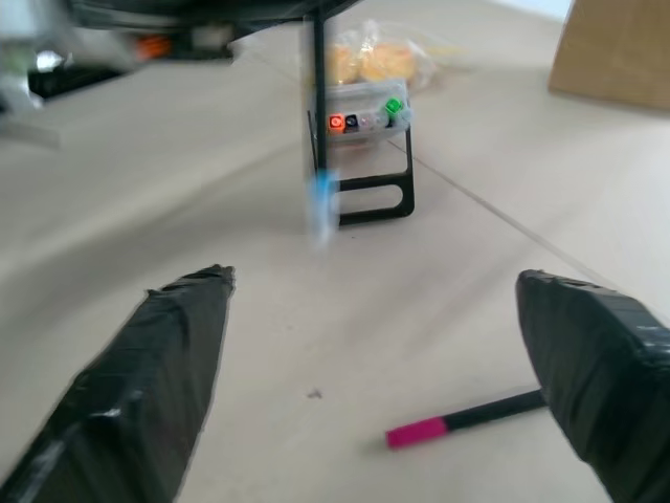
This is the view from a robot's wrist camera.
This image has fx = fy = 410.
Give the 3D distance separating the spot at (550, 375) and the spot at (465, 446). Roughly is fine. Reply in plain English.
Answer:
Around 0.16 m, point to point.
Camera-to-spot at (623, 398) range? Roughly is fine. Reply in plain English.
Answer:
Estimated at 0.06 m.
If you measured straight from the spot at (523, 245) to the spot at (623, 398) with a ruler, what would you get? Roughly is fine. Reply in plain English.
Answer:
My estimate is 0.27 m.
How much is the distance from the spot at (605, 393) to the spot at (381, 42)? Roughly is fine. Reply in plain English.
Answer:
Best guess: 0.50 m.
